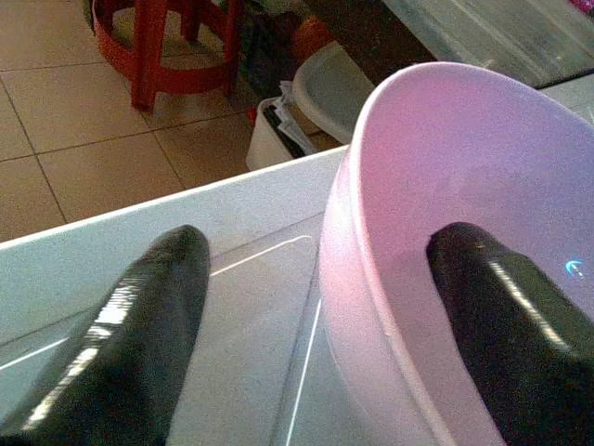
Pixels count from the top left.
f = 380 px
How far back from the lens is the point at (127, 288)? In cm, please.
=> Around 6.7 cm.
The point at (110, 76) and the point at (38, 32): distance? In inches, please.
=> Around 8.1 in.
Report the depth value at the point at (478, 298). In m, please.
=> Around 0.076 m.
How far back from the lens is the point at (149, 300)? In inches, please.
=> Around 2.5 in.
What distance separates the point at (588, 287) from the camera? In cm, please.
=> Around 15.6 cm.
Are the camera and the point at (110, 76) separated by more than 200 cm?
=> No.
